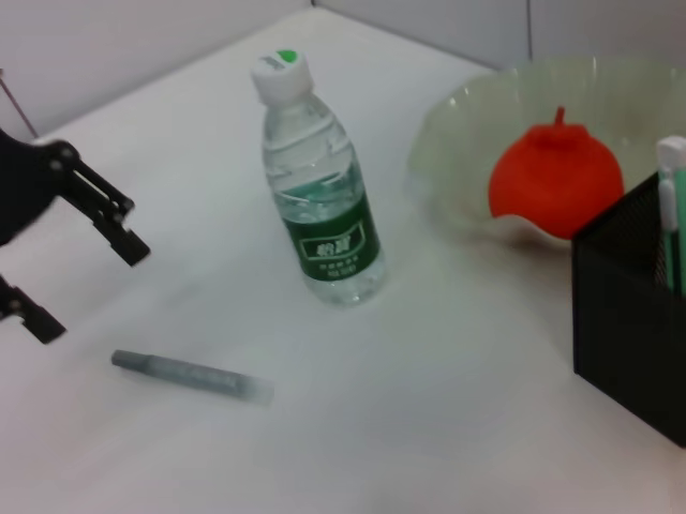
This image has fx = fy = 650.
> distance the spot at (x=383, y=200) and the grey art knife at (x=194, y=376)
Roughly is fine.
Roughly 8 inches in a straight line.
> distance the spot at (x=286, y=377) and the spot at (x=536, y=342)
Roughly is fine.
~6 inches
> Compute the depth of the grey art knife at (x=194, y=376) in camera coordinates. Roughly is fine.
The camera is 17 inches from the grey art knife at (x=194, y=376).
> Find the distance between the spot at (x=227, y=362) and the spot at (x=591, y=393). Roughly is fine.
About 9 inches, straight-line.
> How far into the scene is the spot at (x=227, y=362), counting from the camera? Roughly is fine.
Depth: 18 inches.
